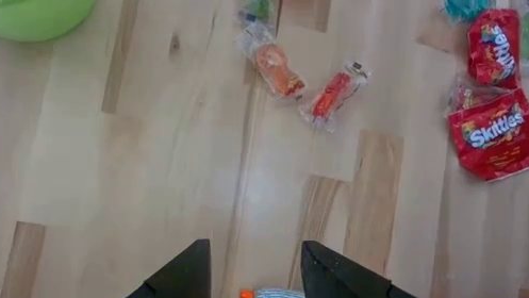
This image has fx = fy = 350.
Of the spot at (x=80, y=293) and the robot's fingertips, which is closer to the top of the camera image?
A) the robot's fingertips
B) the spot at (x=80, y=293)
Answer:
A
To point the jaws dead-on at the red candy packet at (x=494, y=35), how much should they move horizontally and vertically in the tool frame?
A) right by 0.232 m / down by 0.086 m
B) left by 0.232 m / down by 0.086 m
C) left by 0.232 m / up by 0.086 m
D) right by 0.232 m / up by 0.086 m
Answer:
D
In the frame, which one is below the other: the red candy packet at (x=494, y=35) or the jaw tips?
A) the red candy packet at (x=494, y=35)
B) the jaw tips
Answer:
B
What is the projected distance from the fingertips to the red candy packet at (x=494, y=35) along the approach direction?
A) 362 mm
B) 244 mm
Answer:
B
